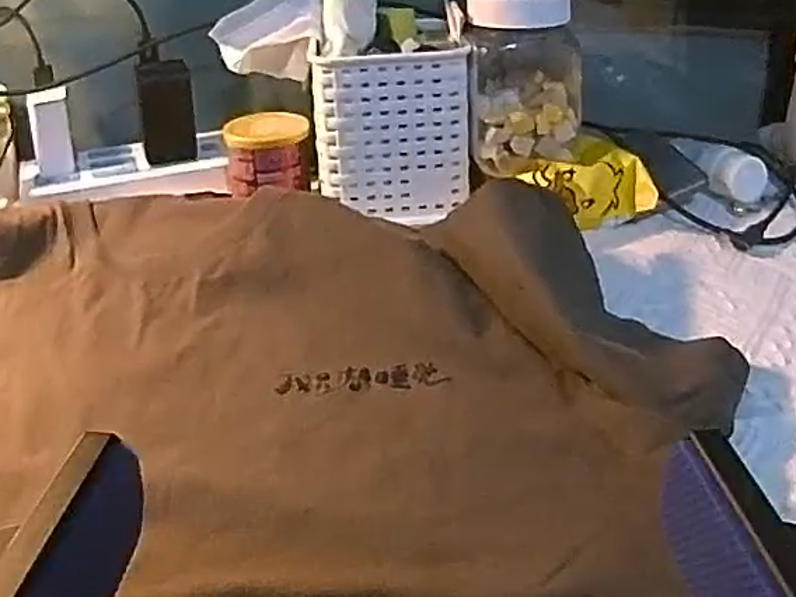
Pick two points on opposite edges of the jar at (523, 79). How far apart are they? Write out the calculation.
Physical span: about 6.9 cm
Edges: (472, 82), (581, 77)
Apparent span = sqrt((581 - 472)^2 + (82 - 77)^2) = 109 px
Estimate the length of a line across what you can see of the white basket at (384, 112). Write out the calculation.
Physical span: about 9.6 cm
Edges: (315, 142), (469, 131)
Apparent span = sqrt((469 - 315)^2 + (142 - 131)^2) = 154 px
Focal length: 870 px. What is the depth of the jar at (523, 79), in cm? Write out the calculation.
Distance = focal length * physical span / apparent span = 870 * 6.9 / 109 = 55.1 cm
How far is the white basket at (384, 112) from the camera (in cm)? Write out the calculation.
Distance = focal length * physical span / apparent span = 870 * 9.6 / 154 = 54.2 cm
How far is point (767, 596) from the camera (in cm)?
7.8
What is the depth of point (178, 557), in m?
0.292
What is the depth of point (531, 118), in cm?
53.2
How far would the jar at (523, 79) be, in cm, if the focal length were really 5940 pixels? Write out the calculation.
Distance = focal length * physical span / apparent span = 5940 * 6.9 / 109 = 376.0 cm
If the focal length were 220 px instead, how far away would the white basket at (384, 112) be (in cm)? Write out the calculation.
Distance = focal length * physical span / apparent span = 220 * 9.6 / 154 = 13.7 cm
